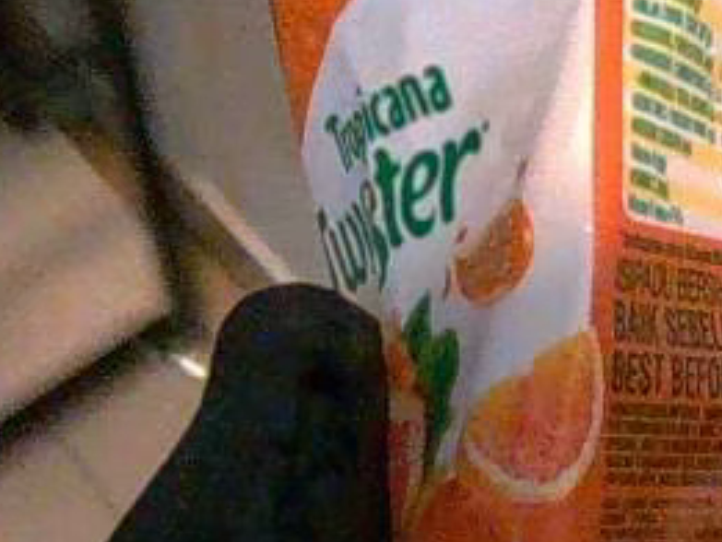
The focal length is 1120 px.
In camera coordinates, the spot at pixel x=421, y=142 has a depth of 9 centimetres.
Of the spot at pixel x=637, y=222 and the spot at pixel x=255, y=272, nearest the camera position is the spot at pixel x=637, y=222.
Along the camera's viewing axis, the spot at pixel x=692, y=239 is 8 centimetres out.
